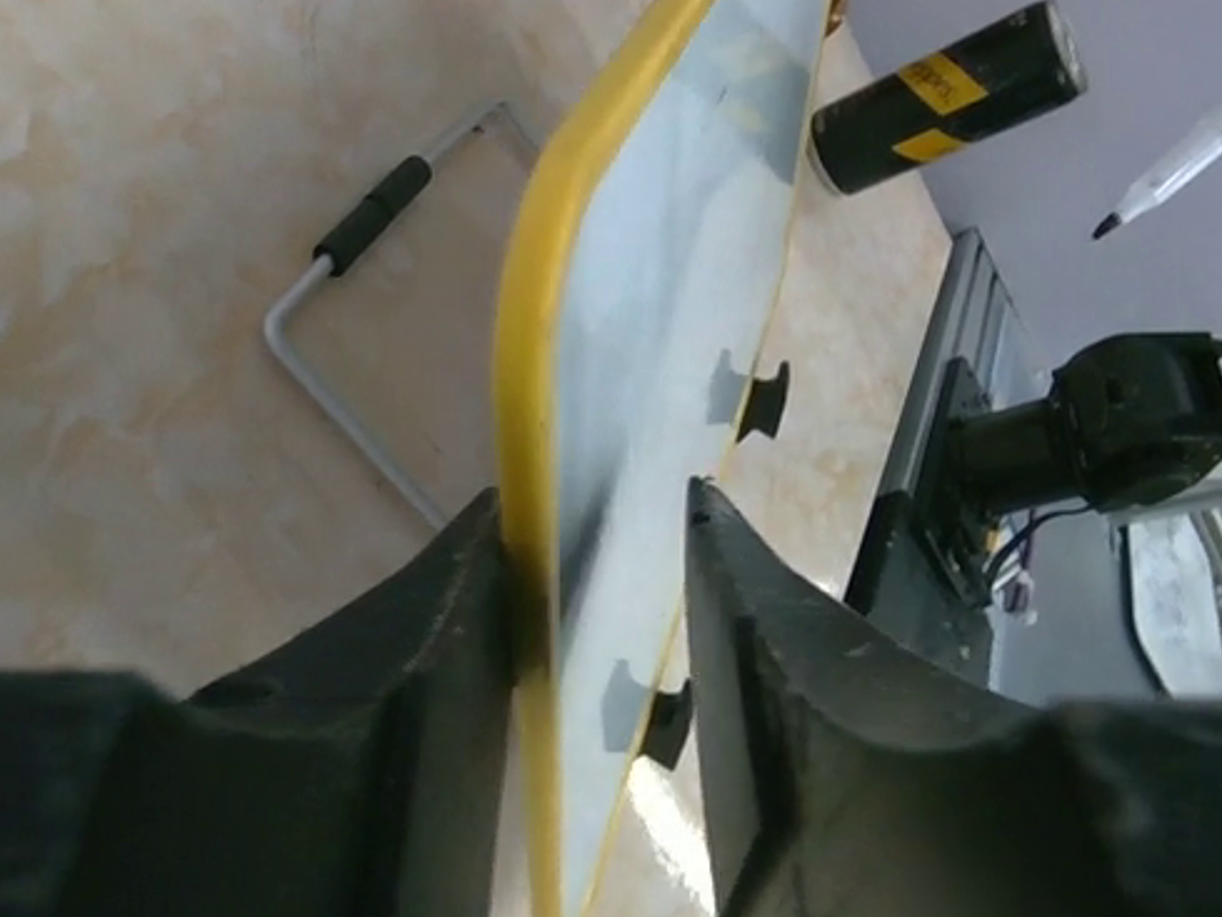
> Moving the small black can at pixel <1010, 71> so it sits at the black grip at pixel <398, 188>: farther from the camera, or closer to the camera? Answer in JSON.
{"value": "closer"}
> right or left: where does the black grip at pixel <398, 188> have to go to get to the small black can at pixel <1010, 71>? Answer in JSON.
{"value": "right"}
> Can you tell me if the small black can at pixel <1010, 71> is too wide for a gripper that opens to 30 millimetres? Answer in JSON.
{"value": true}
